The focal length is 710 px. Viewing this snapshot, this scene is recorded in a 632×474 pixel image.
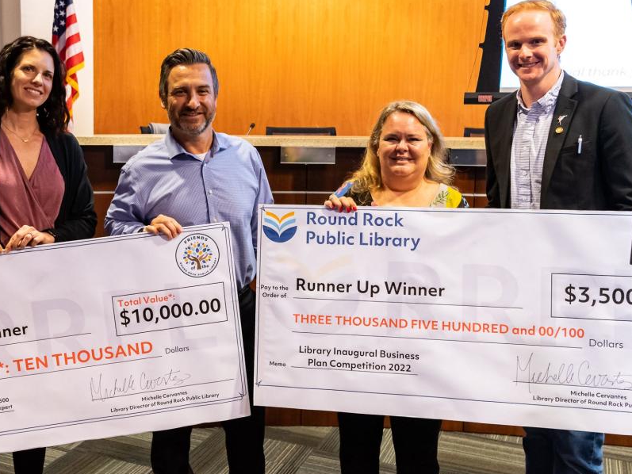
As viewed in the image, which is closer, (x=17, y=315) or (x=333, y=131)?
(x=17, y=315)

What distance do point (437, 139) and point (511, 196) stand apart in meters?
0.27

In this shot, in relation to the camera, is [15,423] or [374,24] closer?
[15,423]

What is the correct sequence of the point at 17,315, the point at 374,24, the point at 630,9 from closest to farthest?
the point at 17,315
the point at 630,9
the point at 374,24

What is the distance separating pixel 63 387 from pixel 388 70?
5088 millimetres

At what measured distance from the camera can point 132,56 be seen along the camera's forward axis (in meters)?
6.57

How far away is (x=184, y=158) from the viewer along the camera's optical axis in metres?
2.04

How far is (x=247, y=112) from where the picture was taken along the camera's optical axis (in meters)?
6.62

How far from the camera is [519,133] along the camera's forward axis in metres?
2.08

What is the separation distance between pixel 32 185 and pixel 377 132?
3.32 ft

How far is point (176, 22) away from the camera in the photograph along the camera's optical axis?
6527 millimetres

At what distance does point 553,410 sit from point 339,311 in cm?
63

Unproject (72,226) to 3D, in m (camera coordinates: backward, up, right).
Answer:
(-2.07, 0.03, -0.73)

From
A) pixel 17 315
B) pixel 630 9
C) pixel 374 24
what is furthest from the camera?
pixel 374 24

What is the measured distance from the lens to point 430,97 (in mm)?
6483

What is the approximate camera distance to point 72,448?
9.99ft

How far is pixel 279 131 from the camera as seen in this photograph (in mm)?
4794

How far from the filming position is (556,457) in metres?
1.99

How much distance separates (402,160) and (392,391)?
2.14 feet

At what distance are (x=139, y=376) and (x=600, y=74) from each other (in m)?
3.72

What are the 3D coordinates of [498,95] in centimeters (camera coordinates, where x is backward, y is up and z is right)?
(-473, 91, 117)

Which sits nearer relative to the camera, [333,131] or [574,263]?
[574,263]

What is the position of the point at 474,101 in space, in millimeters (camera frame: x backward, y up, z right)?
(-4732, 873, 1019)
